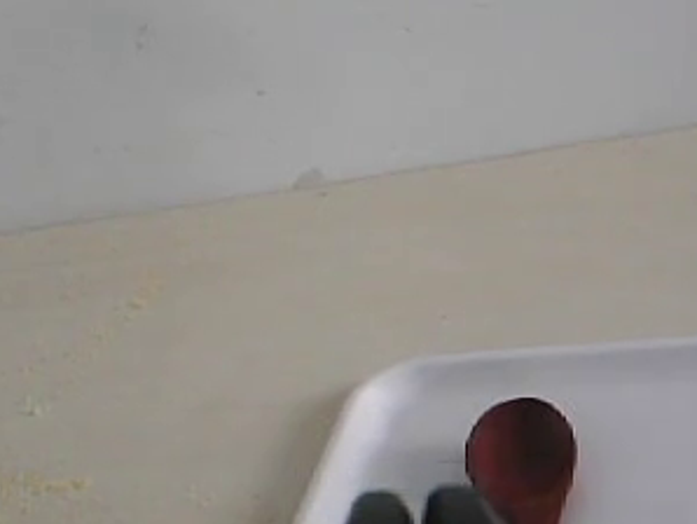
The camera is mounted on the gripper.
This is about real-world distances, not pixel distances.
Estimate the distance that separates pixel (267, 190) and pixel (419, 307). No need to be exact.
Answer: They're about 193 millimetres apart.
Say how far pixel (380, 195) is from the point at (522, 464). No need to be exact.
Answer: It's about 285 millimetres.
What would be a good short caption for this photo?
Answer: Red object in a white tray
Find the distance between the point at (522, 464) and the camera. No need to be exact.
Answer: Depth: 422 millimetres.
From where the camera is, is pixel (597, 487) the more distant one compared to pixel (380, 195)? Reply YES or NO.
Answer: NO.
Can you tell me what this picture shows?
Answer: A dark red, round-ended object sits in a white tray on a beige surface scattered with yellowish crumbs, with a pale wall behind and two dark gripper tips at the bottom edge.
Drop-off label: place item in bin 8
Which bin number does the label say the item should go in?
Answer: The label says it should go in bin 8.
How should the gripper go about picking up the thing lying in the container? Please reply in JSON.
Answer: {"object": "dark red object with a rounded end", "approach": "come in slowly from above", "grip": "close gently on both sides", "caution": "avoid bumping the rim of the tray"}
